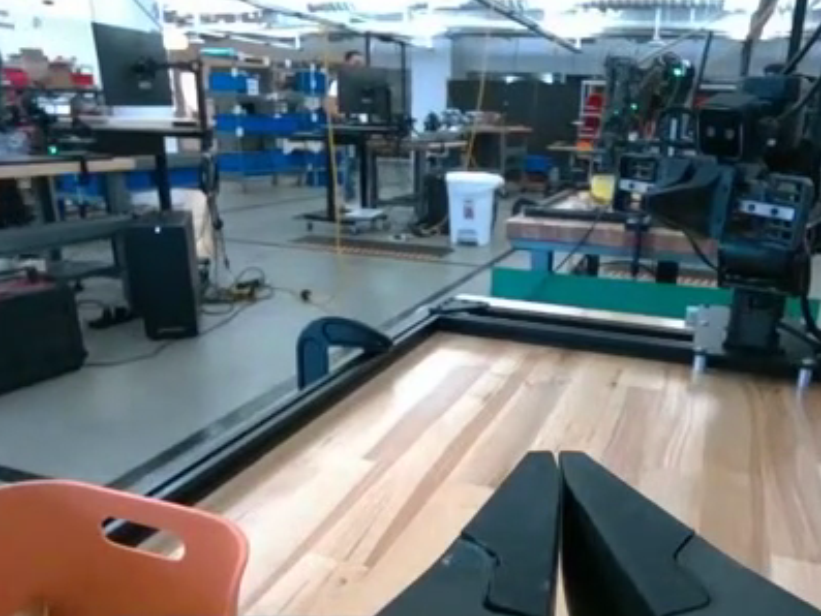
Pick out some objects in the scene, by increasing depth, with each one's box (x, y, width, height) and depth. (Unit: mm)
blue clamp: [296, 316, 97, 73]; 696 mm
black speaker box: [122, 211, 79, 128]; 3372 mm
computer monitor: [91, 23, 83, 82]; 3733 mm
blue storage bin: [209, 72, 39, 21]; 5119 mm
computer monitor: [337, 66, 56, 56]; 5263 mm
blue storage bin: [296, 70, 31, 25]; 5292 mm
white bucket: [445, 172, 60, 74]; 5491 mm

